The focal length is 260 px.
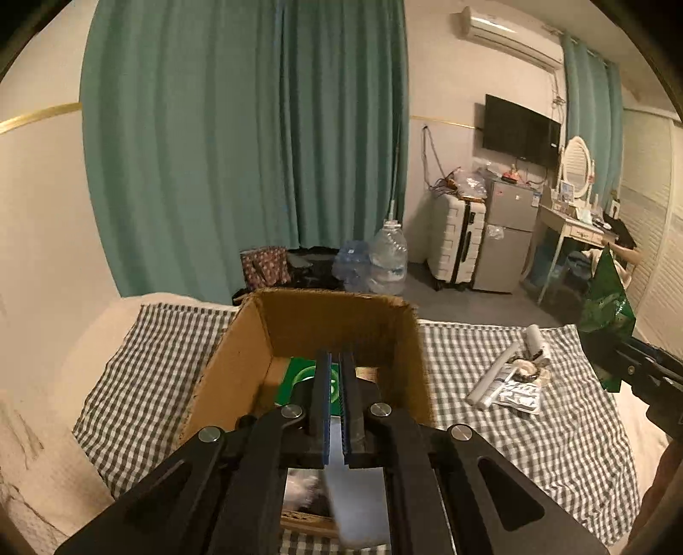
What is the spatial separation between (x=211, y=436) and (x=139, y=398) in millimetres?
424

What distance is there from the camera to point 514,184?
124.3 centimetres

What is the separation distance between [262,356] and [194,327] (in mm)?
195

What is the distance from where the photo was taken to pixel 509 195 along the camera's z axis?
1.252 metres

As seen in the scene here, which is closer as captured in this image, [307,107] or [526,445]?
[526,445]

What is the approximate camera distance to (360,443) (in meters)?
0.067

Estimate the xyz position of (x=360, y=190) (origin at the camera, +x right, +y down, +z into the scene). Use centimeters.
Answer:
(22.1, -75.2, 183.0)

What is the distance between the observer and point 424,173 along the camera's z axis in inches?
64.80

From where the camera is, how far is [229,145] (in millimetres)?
1083

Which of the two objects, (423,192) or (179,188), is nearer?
(179,188)

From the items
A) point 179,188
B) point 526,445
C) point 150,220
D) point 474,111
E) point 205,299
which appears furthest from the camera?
point 474,111

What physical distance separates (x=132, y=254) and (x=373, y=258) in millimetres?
1250

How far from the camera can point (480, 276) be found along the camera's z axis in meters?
1.559

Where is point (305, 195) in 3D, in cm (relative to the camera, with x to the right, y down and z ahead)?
(-19.0, -73.2, 189.0)

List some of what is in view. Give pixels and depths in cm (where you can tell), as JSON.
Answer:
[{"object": "big water jug", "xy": [388, 257]}, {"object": "white dressing table", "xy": [571, 226]}, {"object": "white suitcase", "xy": [456, 244], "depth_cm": 147.3}, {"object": "small silver fridge", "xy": [506, 238], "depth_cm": 138.2}, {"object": "air conditioner", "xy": [508, 30]}, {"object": "oval mirror", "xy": [576, 165]}]

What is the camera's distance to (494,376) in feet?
1.187

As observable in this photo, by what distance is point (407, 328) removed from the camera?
32.3 centimetres

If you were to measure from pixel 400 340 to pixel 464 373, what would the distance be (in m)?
0.155
